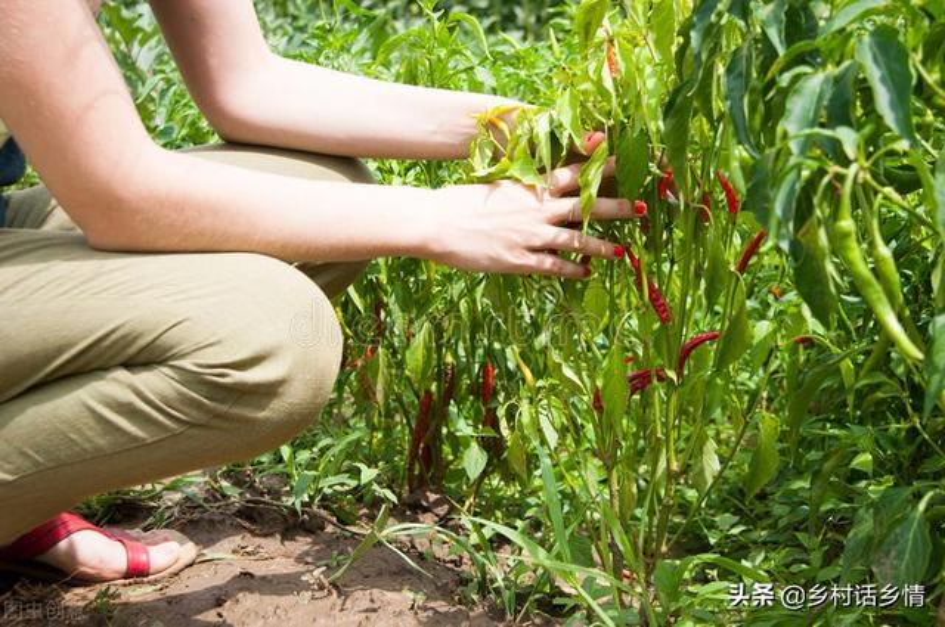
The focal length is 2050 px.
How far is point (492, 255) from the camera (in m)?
1.599
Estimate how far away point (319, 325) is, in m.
1.587
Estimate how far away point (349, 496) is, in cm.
191.1
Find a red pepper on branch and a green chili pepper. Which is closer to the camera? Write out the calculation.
Red pepper on branch: at (418, 435), depth ≈ 188.8 cm
Green chili pepper: at (864, 273), depth ≈ 127.4 cm
Comparison: 127.4 < 188.8
Closer: green chili pepper
